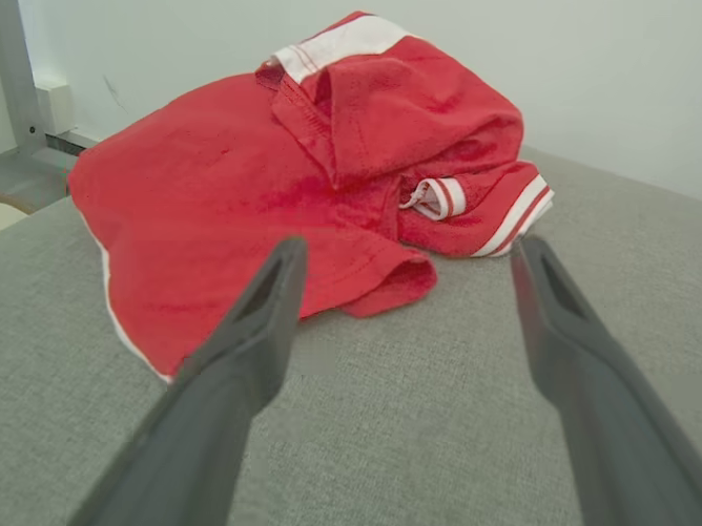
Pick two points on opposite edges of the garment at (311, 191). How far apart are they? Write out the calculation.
Actual size ≈ 26.8 cm
Edges: (105, 289), (506, 99)
Apparent size = √((506 − 105)² + (289 − 99)²) = 444 px
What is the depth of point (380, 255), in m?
0.26
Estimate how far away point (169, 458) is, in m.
0.06
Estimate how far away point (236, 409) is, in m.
0.08
